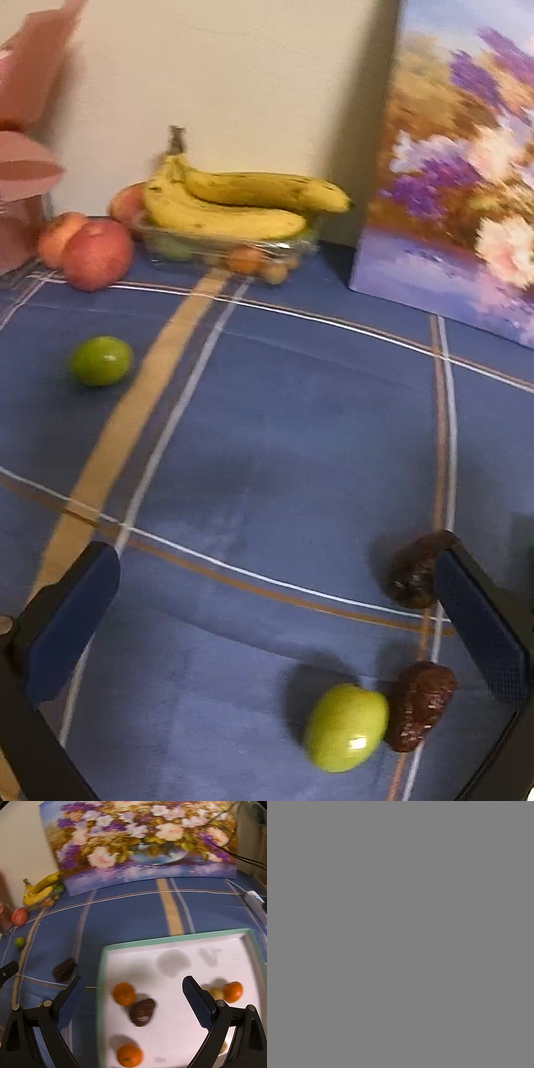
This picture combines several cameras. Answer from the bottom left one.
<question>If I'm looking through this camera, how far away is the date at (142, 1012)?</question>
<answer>~13.9 cm</answer>
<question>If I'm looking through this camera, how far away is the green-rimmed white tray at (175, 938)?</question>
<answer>~19.9 cm</answer>
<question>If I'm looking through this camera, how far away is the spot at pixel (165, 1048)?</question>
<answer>~12.2 cm</answer>
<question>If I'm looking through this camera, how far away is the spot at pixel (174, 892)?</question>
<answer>~29.1 cm</answer>
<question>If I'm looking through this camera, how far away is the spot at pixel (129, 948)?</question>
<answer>~21.1 cm</answer>
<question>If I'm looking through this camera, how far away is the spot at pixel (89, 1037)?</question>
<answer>~14.7 cm</answer>
